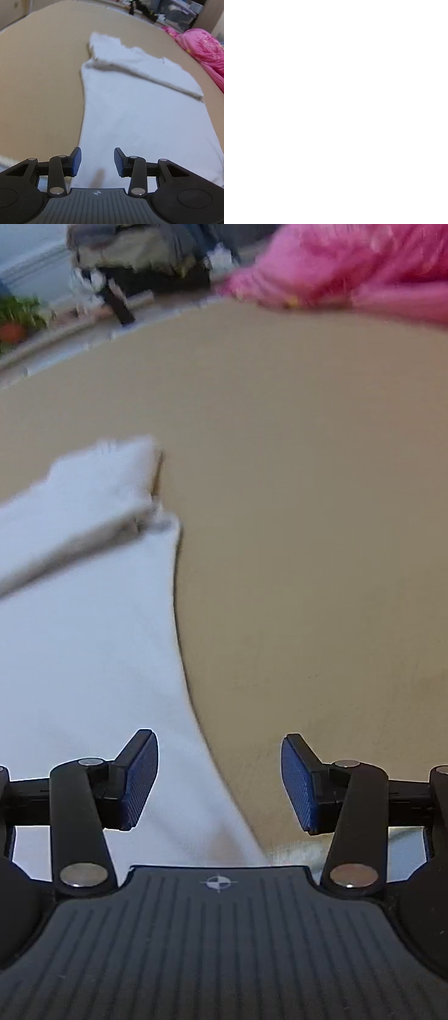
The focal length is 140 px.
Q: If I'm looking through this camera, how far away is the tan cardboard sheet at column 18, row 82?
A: 23.4 centimetres
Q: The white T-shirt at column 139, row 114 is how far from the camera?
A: 28.2 centimetres
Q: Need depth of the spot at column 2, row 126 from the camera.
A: 16.9 centimetres
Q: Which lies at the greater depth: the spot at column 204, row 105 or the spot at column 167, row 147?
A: The spot at column 204, row 105
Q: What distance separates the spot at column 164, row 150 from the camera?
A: 24.8 centimetres
